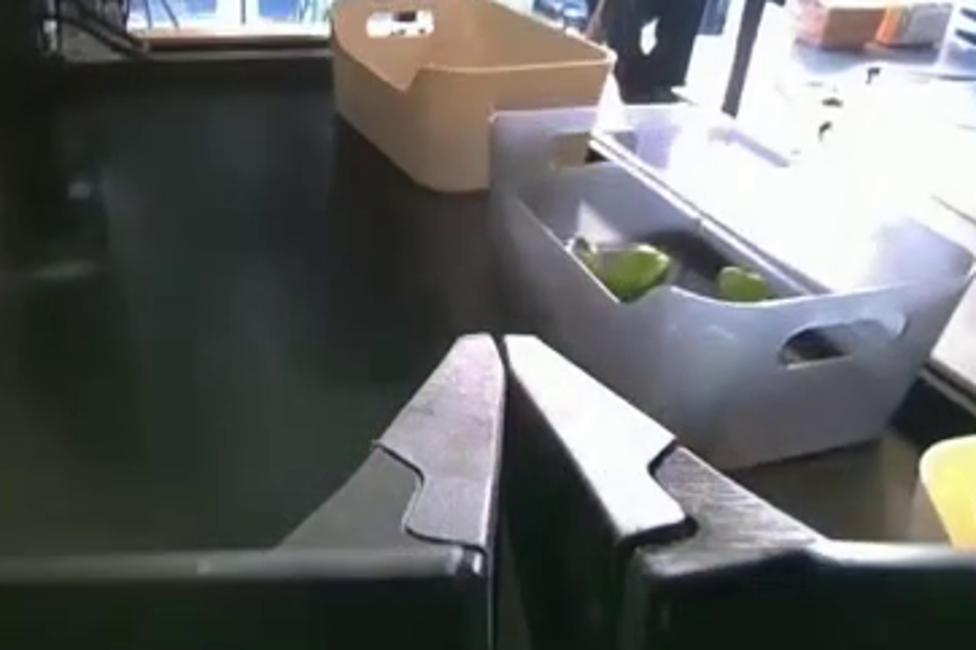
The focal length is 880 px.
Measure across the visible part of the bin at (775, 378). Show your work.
True span ≈ 20.9 cm
Edges: (494, 146), (901, 395)
Apparent span = √((901 − 494)² + (395 − 146)²) = 477 px
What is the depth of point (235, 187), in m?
0.53
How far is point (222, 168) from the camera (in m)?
0.56
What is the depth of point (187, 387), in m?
0.36
